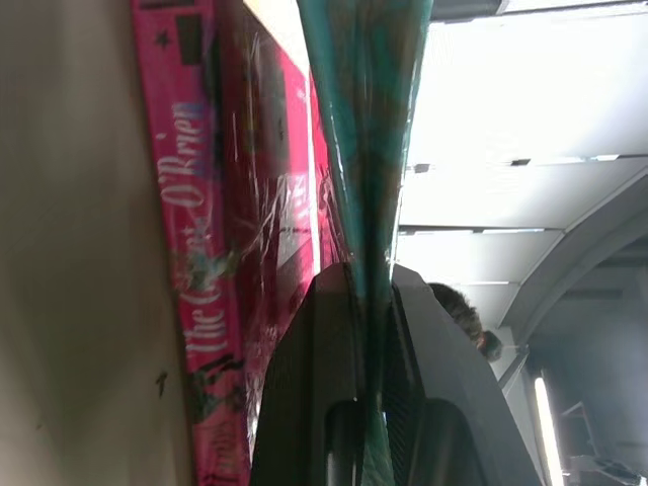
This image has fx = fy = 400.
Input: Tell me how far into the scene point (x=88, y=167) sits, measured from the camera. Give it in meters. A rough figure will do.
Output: 0.09 metres
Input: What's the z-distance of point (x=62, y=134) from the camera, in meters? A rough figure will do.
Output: 0.08 metres
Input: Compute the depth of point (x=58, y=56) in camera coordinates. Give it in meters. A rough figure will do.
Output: 0.08 metres
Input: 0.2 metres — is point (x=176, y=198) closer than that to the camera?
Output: Yes
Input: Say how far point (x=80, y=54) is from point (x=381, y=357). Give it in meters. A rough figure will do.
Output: 0.09 metres
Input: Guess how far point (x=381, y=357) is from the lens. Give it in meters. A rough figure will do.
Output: 0.07 metres
